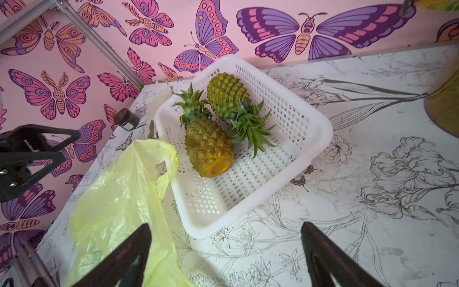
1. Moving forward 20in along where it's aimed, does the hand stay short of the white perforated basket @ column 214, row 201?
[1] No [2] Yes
1
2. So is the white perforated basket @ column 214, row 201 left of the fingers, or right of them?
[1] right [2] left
2
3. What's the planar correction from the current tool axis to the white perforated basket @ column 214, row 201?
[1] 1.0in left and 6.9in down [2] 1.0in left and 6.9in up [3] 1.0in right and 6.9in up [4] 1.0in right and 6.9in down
1
